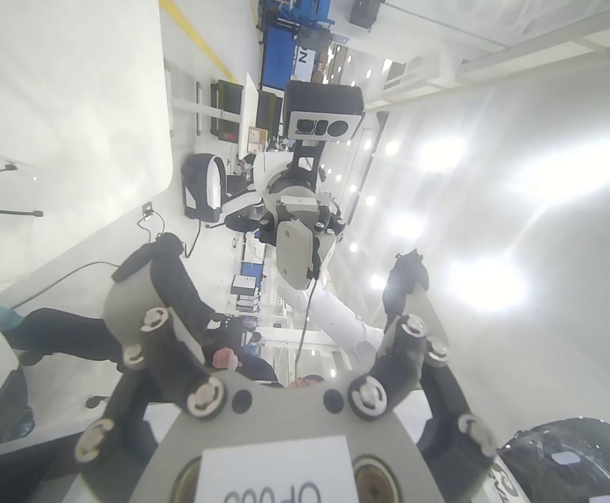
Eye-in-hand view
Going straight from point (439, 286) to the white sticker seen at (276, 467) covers 5.16 metres.
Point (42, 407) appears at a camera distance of 0.96 metres.
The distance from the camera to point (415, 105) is 4.81 metres.
